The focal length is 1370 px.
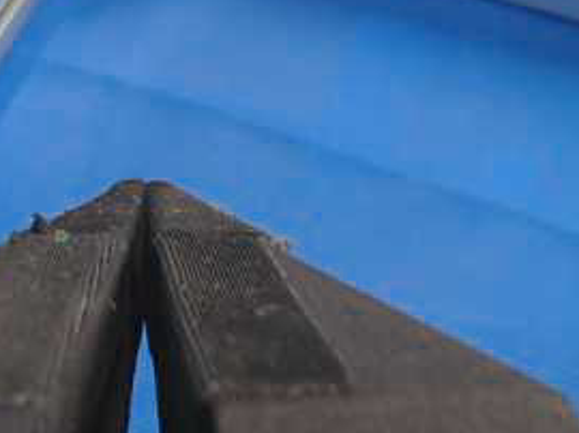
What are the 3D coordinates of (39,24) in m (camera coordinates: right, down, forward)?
(-0.059, -0.045, 0.318)

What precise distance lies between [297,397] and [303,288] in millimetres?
25

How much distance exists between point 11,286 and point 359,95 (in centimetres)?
22.2

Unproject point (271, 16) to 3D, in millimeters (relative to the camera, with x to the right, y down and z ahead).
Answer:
(-4, -49, 331)

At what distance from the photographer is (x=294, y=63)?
32.2 centimetres

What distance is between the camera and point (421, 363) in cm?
8.5

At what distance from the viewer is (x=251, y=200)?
11.55 inches

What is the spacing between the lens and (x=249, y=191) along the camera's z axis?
295 mm

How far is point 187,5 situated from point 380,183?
0.068 m

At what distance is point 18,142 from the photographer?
0.964ft

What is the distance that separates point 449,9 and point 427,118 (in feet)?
0.128

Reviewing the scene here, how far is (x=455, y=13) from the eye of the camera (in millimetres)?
341

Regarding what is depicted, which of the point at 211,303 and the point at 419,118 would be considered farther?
the point at 419,118

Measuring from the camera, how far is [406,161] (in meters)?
0.307

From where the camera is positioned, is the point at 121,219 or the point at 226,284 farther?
the point at 121,219

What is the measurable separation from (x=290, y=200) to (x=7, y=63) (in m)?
0.073

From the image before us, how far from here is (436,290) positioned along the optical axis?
0.938 ft

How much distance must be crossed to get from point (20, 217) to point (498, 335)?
10.0cm

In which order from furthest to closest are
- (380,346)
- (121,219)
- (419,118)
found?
(419,118), (121,219), (380,346)

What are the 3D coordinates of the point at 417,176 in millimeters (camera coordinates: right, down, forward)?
(28, -9, 305)

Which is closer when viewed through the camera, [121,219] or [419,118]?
[121,219]

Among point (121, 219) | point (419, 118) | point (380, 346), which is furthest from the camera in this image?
point (419, 118)

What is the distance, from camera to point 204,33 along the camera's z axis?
0.324 metres
